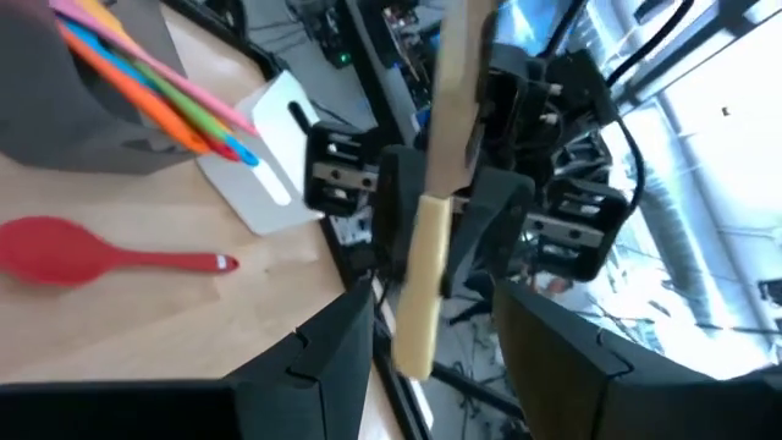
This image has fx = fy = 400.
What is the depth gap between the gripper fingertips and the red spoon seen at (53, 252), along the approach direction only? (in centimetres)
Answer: 10.9cm.
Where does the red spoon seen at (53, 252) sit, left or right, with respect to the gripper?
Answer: Left.
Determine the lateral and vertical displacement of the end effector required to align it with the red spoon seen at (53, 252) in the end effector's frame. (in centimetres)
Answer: Left by 20.7cm, down by 3.7cm.
